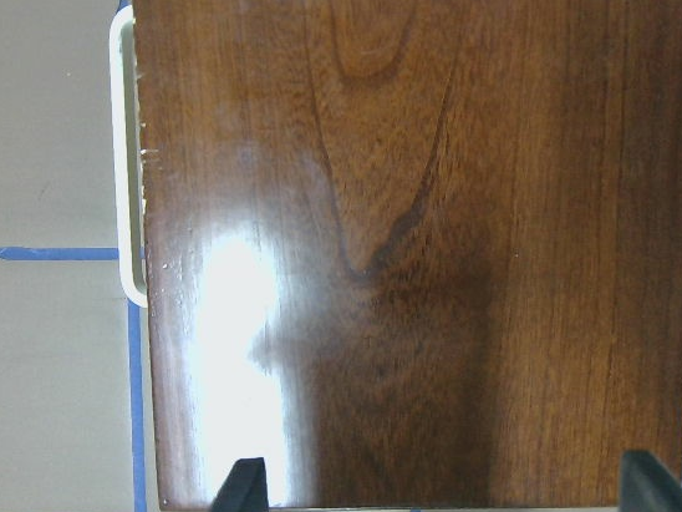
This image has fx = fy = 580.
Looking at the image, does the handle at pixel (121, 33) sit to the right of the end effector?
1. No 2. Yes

1

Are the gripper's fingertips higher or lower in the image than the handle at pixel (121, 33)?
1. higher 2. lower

2

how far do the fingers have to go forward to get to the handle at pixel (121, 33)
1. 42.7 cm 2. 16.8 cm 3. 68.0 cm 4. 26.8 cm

2

